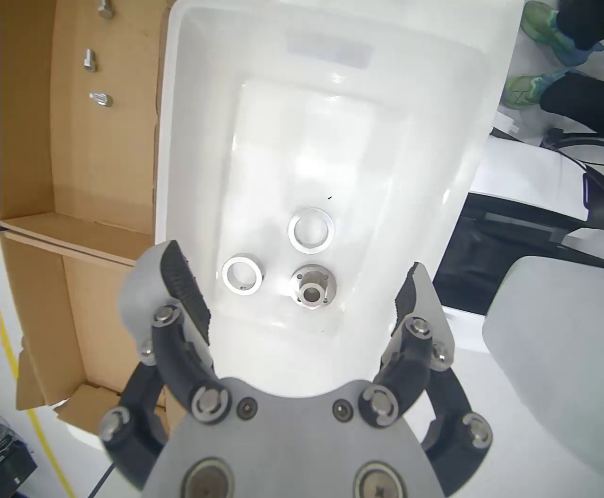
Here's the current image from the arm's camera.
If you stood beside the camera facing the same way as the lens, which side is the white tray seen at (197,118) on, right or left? left
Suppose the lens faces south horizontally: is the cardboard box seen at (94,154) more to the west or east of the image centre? east
